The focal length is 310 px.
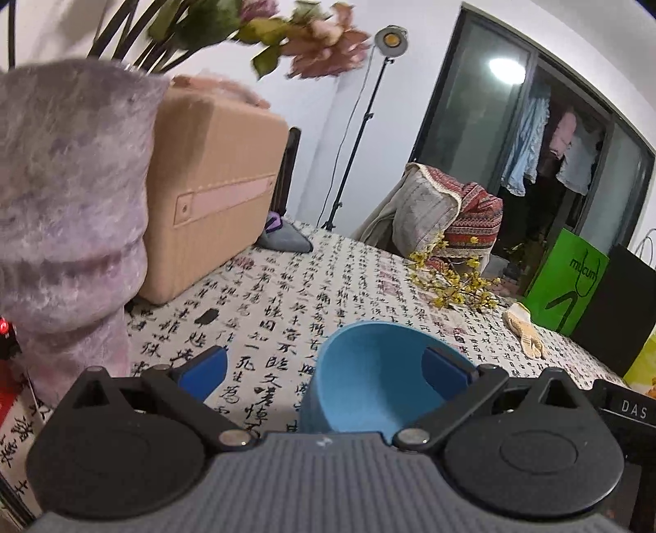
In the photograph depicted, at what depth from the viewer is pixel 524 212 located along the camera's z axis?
3.207m

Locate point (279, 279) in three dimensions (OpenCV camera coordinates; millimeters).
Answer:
(-73, 10, 485)

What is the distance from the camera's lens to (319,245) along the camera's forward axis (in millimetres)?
686

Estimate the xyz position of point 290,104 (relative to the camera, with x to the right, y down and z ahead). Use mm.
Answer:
(-130, -632, 1024)

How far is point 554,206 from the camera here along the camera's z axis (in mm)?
3140

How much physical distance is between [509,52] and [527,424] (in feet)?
8.629

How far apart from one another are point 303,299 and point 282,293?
31 mm

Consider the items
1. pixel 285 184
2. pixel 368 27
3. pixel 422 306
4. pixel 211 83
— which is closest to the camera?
pixel 211 83

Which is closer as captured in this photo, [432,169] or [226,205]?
[226,205]

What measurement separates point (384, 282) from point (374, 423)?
0.407 m

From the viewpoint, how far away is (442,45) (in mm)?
1550

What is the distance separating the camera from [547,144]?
2.190 metres

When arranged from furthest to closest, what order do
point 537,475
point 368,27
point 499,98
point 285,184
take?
1. point 499,98
2. point 368,27
3. point 285,184
4. point 537,475

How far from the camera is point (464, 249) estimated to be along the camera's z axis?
121.5 cm

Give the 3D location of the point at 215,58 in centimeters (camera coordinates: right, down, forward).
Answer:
(-22.8, -44.4, 49.1)

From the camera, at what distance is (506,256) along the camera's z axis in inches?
139.00

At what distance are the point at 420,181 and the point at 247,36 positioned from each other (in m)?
1.149

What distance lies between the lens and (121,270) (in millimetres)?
159

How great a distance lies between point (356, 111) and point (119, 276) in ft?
6.030

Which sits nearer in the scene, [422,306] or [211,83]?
[211,83]

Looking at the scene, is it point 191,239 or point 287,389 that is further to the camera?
point 191,239

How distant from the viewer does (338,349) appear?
0.208 m

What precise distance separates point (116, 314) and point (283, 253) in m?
0.401
